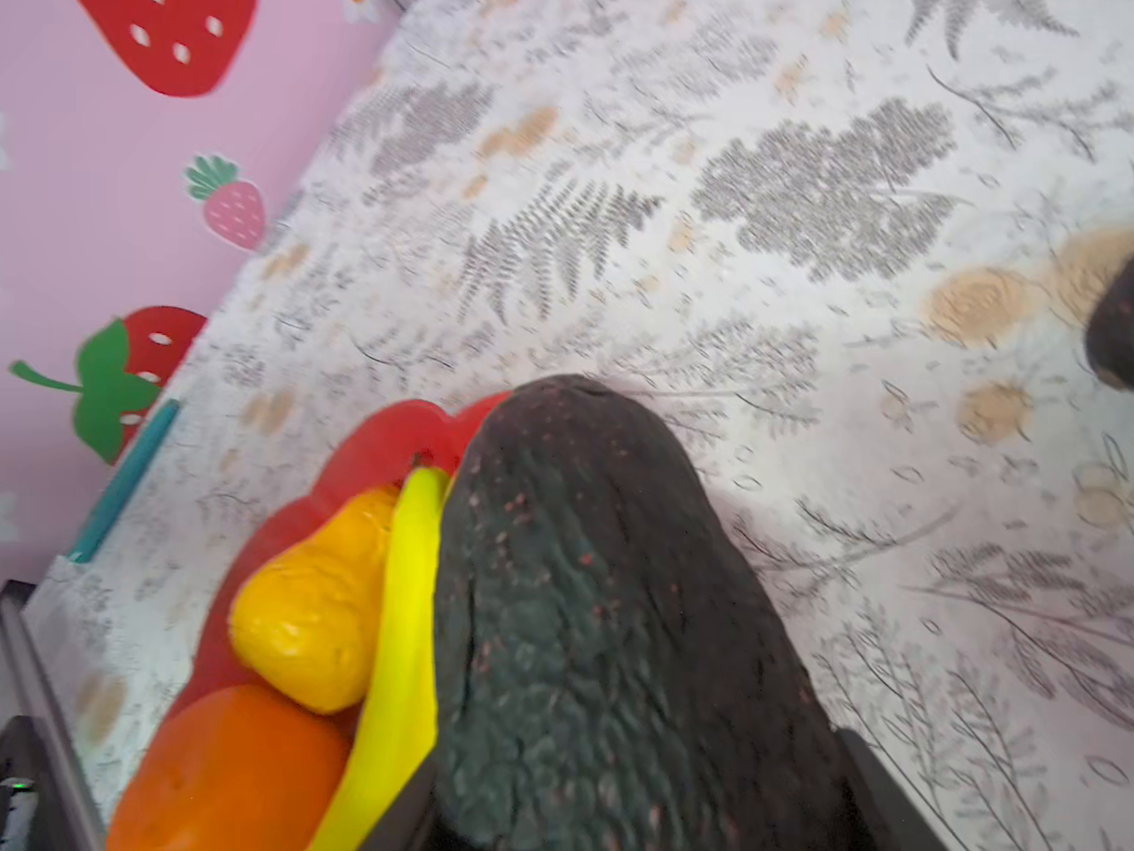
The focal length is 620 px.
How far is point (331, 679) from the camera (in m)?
0.234
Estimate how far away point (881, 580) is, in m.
0.190
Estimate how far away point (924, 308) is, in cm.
22.2
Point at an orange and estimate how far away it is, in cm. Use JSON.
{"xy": [226, 799], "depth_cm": 20.8}
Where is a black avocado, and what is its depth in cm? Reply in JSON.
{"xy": [643, 799], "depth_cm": 6.3}
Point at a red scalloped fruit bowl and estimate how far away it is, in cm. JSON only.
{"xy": [410, 435], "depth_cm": 27.0}
